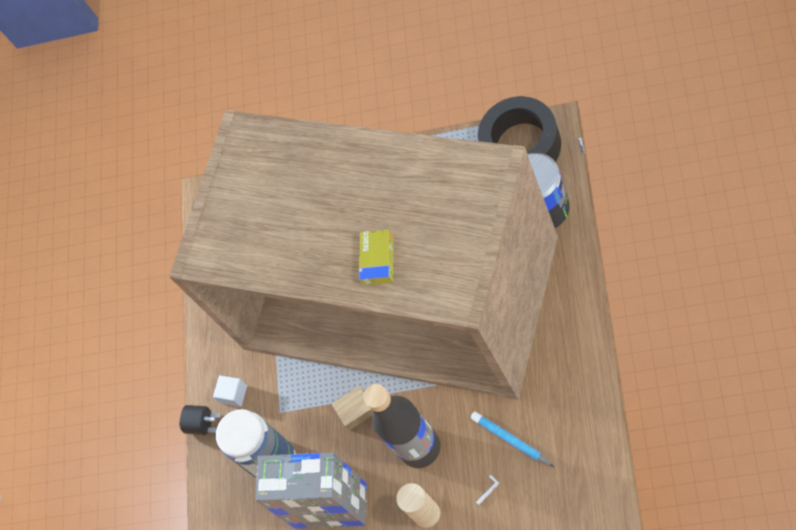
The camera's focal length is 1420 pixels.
Q1. Looking at this photo, what's the depth of the cylinder at (418, 505)? No need to be exact.
A1. 6 feet.

Q2. I need the actual distance from the point at (239, 42) to the point at (536, 108), not the on-screen one. No need to be exact.
A2. 4 feet.

Q3. Depth reading at the block at (352, 408)? No need to be exact.
A3. 6 feet.

Q4. In this picture, how far from the camera is the jar at (249, 440)? No need to be exact.
A4. 6 feet.

Q5. How far does the camera sit from the marker at (509, 438)? No need to be exact.
A5. 6 feet.

